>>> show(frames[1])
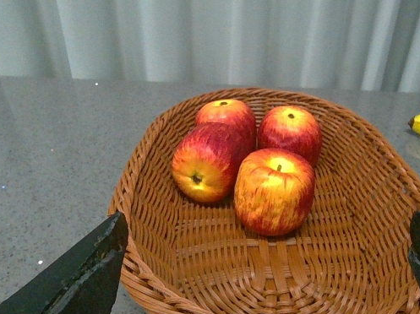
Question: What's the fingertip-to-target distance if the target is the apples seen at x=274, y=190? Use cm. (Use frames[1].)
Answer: 15.6

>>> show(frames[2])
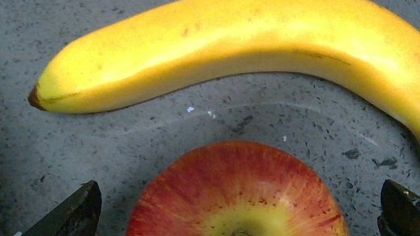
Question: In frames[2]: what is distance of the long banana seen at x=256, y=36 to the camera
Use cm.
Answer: 14.3

